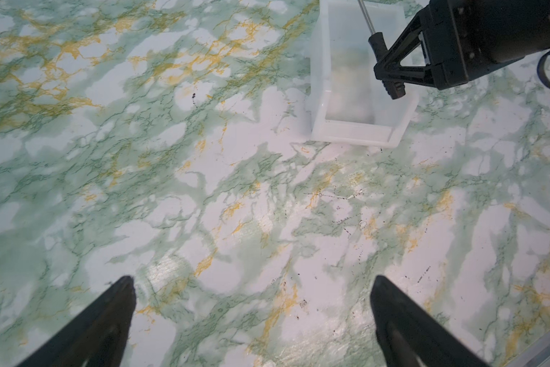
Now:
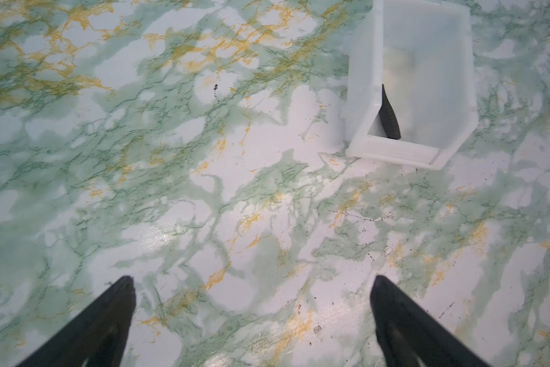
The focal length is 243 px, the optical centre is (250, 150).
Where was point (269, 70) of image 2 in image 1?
[240, 77]
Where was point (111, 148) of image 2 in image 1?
[103, 157]
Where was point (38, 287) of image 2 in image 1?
[39, 287]
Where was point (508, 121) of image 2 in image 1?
[459, 100]
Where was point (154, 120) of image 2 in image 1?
[140, 129]
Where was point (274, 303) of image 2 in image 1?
[260, 282]
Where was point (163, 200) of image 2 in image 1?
[151, 198]
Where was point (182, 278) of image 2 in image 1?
[172, 268]
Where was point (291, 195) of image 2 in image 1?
[268, 183]
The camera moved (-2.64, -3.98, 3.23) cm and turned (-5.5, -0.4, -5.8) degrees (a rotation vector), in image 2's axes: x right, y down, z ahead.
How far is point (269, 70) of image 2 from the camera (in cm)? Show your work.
Same point in image 1: (240, 77)
Lens distortion: small, but non-square pixels can throw off triangulation
Estimated depth ≈ 32.9 cm
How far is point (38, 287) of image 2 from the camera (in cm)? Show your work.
Same point in image 1: (39, 287)
Lens distortion: small, but non-square pixels can throw off triangulation
Estimated depth ≈ 25.1 cm
